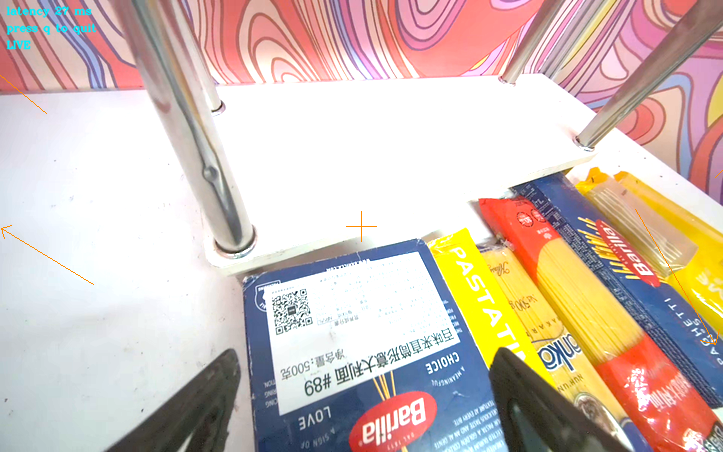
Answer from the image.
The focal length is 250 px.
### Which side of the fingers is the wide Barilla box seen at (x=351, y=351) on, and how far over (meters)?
left: 0.007 m

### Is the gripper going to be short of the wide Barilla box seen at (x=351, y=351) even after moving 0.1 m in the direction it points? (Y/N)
N

